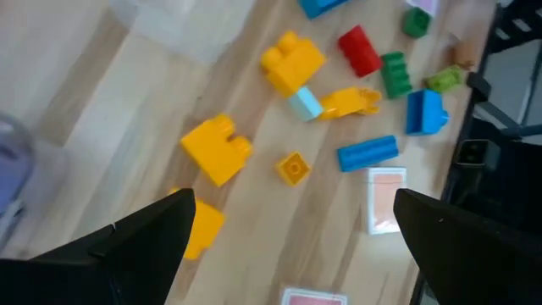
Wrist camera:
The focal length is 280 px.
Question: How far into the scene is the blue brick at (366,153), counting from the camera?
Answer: 38.0 cm

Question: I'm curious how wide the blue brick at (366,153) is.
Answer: 3.3 cm

